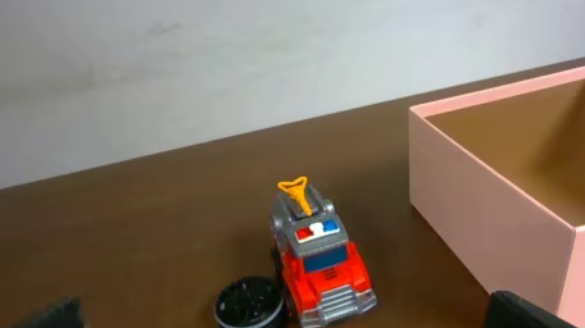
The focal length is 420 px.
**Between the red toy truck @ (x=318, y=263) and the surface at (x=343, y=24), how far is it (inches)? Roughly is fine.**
approximately 16 inches

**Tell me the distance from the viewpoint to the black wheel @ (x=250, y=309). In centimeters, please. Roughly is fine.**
approximately 30 centimeters

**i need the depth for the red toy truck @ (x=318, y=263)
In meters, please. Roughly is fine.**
approximately 0.29 meters

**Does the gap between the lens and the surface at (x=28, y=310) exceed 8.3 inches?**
yes

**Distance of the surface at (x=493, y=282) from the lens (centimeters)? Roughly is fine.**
approximately 29 centimeters

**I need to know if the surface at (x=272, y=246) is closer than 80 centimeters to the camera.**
yes

